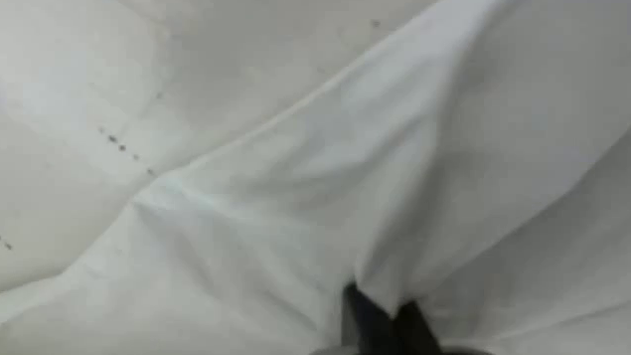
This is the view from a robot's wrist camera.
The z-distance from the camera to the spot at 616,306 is 17.3 cm.
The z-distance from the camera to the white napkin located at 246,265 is 16.2 cm.
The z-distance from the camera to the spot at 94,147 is 14.8 cm.
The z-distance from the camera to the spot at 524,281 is 16.8 cm.
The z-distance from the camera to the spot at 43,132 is 14.6 cm.
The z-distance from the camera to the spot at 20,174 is 15.1 cm.
